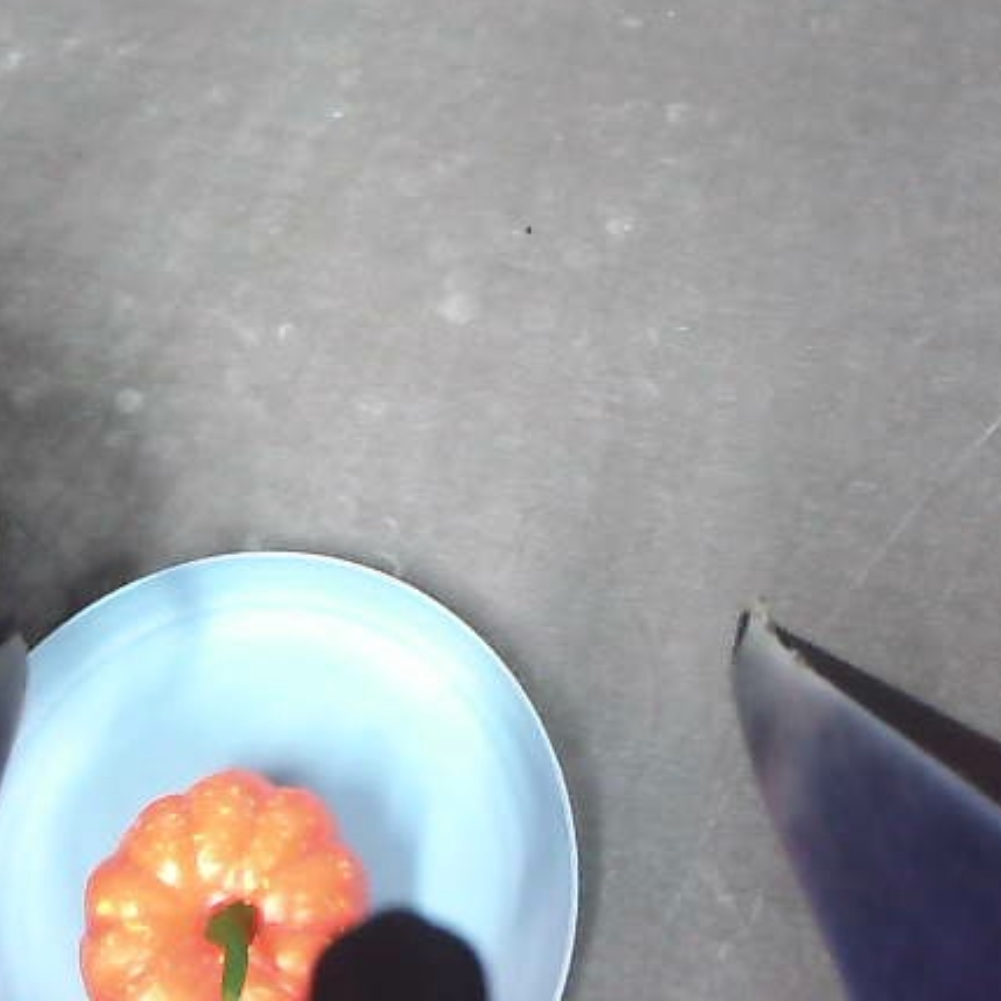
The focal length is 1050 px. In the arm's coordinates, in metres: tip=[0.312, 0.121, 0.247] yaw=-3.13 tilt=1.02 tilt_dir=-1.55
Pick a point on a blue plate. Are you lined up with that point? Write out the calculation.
Blue plate: at (298, 667)
Spot straight below the gripper: (381, 935)
Error right in the picture ≈ -0.030 m
Error up in the picture ≈ 0.095 m
Picture right, in the arm's axes = (cos(yaw), sin(yaw)) = (cos(-3.13), sin(-3.13)) = (-1.000, -0.012)
Picture up, in the arm's axes = (-sin(yaw), cos(yaw)) = (0.012, -1.000)
Move = error right × picture right + error up × picture up = -0.030 × (-1.000, -0.012) + 0.095 × (0.012, -1.000) = (0.031, -0.095) m
Goal = tip + move = (0.312, 0.121) + (0.031, -0.095) = (0.343, 0.026) m
Length of the move = √(0.031² + (-0.095)²) = 0.100 m
Lined up (within 0.02 m)? 0.100 ≥ 0.02, so no
